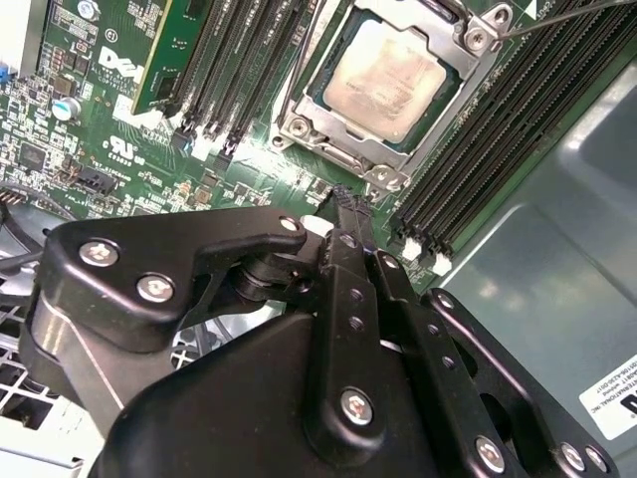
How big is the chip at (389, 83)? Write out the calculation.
Physical size ~ 4.3 cm
Endpoints: (343, 56), (427, 106)
Apparent size = sqrt((427 - 343)**2 + (106 - 56)**2) = 98 px
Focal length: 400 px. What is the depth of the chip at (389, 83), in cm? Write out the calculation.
Depth = focal length * physical size / apparent size = 400 * 4.3 / 98 = 17.6 cm
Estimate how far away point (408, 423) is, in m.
0.073
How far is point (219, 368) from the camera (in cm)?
6.4
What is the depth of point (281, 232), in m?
0.111
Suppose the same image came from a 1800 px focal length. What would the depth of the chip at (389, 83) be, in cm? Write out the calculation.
Depth = focal length * physical size / apparent size = 1800 * 4.3 / 98 = 79.0 cm
